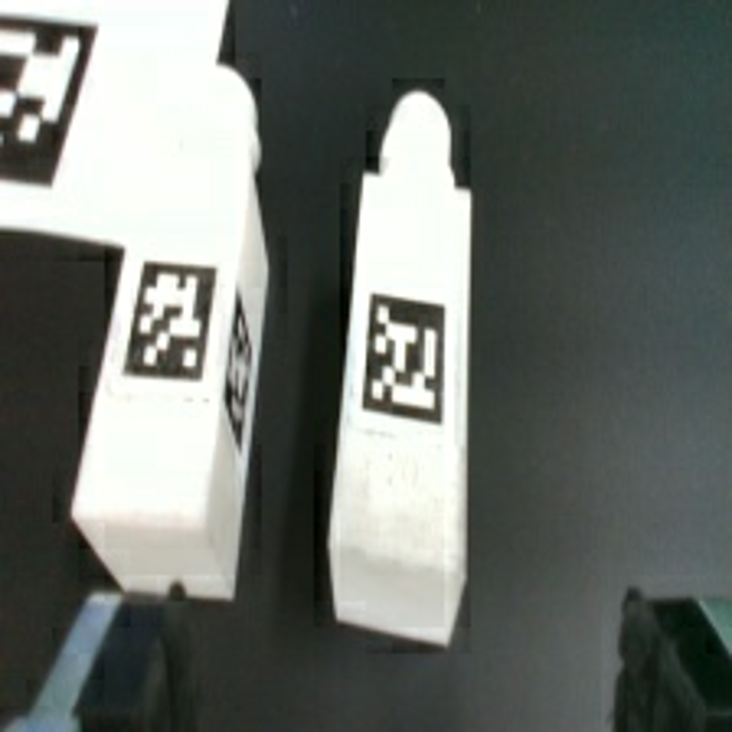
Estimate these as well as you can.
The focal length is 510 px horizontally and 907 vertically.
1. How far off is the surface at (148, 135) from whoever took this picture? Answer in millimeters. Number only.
189
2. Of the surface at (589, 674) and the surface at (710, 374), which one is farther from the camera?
surface at (710, 374)
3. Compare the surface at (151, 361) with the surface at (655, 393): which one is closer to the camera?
surface at (151, 361)
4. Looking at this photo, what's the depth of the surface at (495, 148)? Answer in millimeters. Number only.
190
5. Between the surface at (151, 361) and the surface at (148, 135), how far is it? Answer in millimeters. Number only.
82
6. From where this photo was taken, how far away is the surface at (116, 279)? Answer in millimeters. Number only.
171
